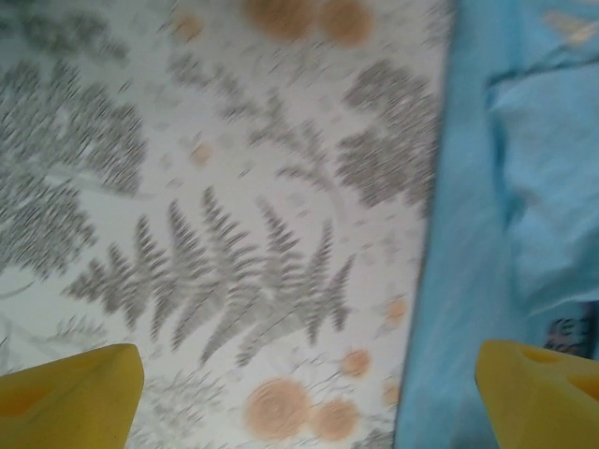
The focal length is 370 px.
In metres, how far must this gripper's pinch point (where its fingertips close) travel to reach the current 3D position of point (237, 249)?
0.123

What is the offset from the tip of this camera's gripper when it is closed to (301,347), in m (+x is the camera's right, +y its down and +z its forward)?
(-0.002, 0.041, 0.131)

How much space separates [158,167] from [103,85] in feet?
0.157

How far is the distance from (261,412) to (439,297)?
5.46 inches

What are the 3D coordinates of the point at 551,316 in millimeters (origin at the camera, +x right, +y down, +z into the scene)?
(190, 70, 274)

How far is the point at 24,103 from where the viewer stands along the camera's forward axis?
17.3 cm

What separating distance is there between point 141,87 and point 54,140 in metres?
0.050

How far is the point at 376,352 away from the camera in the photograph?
240mm

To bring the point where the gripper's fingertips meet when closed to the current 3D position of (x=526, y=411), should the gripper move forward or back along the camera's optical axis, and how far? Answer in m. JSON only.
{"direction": "back", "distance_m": 0.020}

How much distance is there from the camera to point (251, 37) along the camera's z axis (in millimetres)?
201

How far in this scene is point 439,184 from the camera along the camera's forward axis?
24.3cm

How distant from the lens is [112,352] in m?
0.084

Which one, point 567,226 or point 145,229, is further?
point 567,226

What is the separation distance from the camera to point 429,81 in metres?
0.234

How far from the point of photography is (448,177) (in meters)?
0.245

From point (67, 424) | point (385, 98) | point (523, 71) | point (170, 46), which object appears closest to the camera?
point (67, 424)

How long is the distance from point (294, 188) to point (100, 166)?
0.338 feet

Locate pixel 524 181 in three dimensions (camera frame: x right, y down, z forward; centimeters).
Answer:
(16.2, -3.2, 26.3)

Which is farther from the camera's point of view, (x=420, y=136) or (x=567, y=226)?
(x=567, y=226)

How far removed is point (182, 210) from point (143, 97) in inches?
2.43

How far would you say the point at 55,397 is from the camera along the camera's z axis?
0.065m

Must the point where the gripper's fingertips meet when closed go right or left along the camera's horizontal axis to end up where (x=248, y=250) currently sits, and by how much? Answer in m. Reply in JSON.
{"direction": "left", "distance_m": 0.033}

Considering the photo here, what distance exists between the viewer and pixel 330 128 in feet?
0.715

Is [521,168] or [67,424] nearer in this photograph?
[67,424]

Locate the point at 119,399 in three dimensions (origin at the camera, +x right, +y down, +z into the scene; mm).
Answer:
(-42, 40, 83)

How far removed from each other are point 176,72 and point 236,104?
34mm

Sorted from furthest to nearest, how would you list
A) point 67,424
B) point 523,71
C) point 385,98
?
point 523,71
point 385,98
point 67,424
